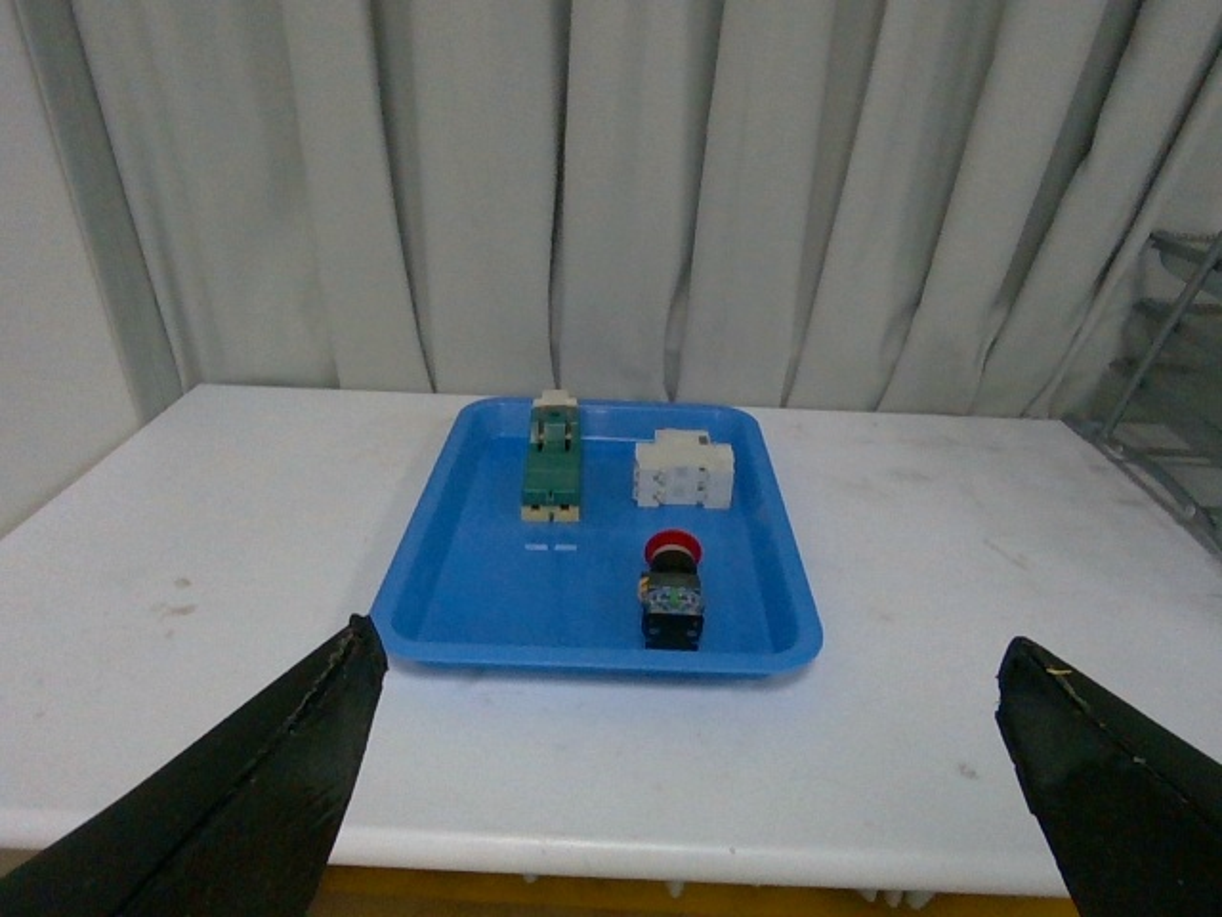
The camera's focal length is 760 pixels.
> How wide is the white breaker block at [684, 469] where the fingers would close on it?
7.7 cm
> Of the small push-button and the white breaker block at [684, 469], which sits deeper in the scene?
The white breaker block
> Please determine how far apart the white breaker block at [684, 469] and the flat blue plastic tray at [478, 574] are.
17.6 cm
